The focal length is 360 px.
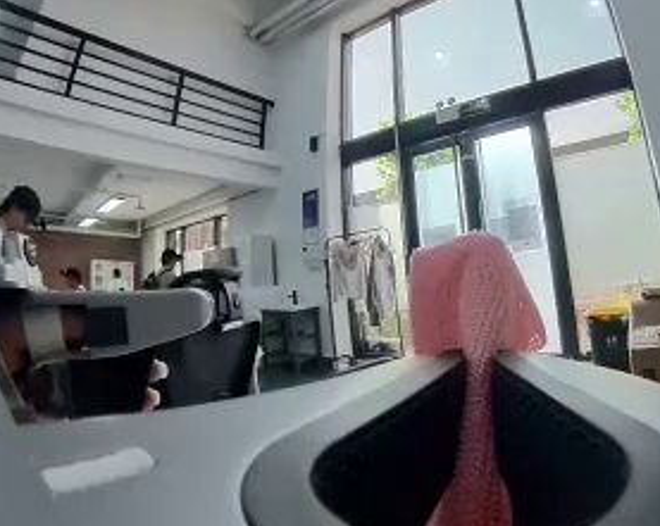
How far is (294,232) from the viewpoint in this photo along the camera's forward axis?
4.793 m

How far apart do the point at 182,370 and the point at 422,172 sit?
10.531ft

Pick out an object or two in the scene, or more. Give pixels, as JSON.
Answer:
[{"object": "cloth", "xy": [472, 336]}]

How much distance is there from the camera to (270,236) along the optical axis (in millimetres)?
5212

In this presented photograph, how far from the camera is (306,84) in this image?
184.28 inches

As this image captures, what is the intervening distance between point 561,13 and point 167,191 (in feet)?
20.624

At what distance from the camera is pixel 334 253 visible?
4.108m

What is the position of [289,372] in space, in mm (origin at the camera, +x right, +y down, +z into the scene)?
(-485, 1231, 4376)

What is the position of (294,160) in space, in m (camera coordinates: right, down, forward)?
(-0.506, -1.307, 4.822)

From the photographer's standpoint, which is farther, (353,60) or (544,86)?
(353,60)

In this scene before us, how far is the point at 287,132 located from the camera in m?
4.956

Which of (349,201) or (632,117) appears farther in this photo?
(349,201)

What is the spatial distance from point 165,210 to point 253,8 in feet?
14.780

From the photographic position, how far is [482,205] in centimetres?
320.4

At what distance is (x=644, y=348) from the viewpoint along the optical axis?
1.502 metres

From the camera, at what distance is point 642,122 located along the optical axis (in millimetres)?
1958

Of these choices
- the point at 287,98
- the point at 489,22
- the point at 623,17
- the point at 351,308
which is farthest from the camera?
the point at 287,98

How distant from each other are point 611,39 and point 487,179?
182.1 cm
